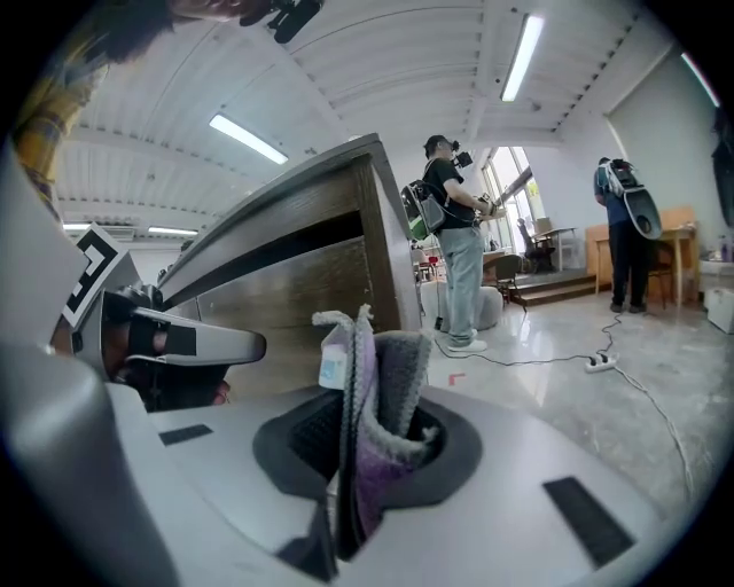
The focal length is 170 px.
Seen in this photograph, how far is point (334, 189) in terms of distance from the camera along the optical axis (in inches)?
5.66

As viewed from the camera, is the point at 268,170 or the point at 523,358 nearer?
the point at 523,358

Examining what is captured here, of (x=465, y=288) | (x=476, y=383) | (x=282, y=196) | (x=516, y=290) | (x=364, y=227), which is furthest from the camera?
(x=516, y=290)

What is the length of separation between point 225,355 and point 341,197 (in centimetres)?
15.9

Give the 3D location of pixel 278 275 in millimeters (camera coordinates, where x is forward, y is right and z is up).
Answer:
(177, -101, 19)

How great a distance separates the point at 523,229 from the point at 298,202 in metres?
4.029

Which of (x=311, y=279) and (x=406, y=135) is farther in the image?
(x=406, y=135)

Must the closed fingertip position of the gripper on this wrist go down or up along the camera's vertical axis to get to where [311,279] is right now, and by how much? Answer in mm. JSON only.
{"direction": "up", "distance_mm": 66}

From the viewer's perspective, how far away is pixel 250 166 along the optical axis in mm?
2138

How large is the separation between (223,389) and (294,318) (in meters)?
0.099

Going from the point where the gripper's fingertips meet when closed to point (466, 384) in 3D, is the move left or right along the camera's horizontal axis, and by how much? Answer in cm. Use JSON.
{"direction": "right", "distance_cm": 52.8}

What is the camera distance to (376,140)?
4.59 inches

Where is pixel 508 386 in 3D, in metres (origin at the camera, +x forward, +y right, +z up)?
(0.659, 0.694, -0.470)

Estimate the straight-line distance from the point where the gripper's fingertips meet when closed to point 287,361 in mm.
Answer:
126

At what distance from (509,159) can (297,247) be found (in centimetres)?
601.5

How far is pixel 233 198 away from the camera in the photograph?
275.5cm

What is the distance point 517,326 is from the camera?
128.3 centimetres

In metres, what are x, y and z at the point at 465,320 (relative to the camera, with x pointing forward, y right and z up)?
(1.148, 0.690, -0.200)

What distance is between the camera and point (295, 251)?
173 mm

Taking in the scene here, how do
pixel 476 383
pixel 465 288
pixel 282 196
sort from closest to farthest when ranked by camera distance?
pixel 282 196 < pixel 476 383 < pixel 465 288

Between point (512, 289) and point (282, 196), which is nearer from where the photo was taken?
point (282, 196)

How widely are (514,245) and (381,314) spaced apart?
20.844ft

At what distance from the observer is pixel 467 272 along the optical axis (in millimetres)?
1088

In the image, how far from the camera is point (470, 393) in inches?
28.19

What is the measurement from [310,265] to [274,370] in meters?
0.150

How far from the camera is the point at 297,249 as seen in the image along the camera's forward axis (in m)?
0.172

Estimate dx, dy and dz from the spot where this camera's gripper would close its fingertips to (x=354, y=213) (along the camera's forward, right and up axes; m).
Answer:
(0.036, -0.006, 0.122)
